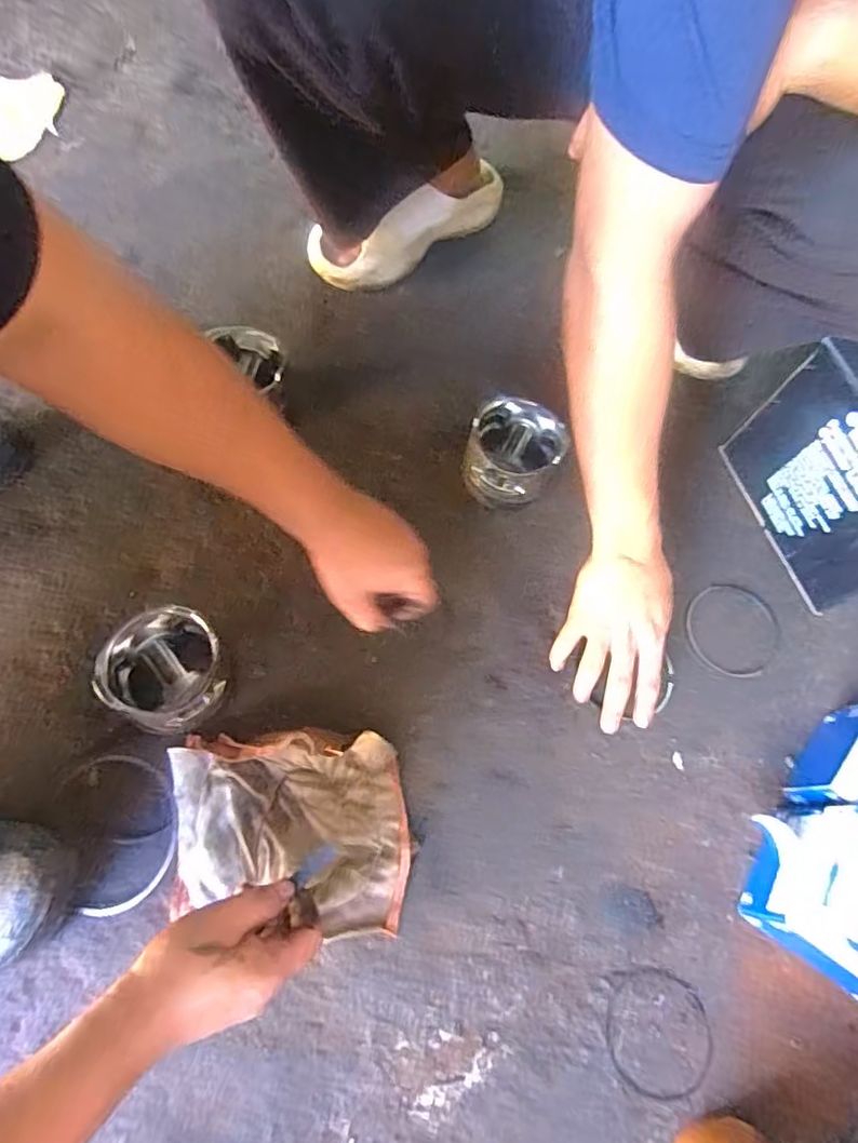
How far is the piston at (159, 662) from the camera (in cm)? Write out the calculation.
Opposite edges: (91, 676), (227, 676)
Physical span ≈ 11.7 cm
Span in pixels = 227 - 91 = 136 px
Focal length ≈ 620 px
Depth = focal length · physical span / span in pixels = 620 · 11.7 / 136 = 53.3 cm
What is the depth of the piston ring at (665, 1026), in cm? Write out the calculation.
Opposite edges: (658, 968), (658, 1103)
Physical span ≈ 11.0 cm
Span in pixels = 1103 - 968 = 135 px
Depth = focal length · physical span / span in pixels = 620 · 11.0 / 135 = 50.5 cm
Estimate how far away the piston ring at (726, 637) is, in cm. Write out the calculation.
Opposite edges: (684, 631), (781, 631)
Physical span ≈ 10.0 cm
Span in pixels = 781 - 684 = 97 px
Depth = focal length · physical span / span in pixels = 620 · 10.0 / 97 = 63.9 cm
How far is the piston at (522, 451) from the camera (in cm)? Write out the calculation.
Opposite edges: (515, 397), (515, 508)
Physical span ≈ 11.7 cm
Span in pixels = 508 - 397 = 111 px
Depth = focal length · physical span / span in pixels = 620 · 11.7 / 111 = 65.4 cm
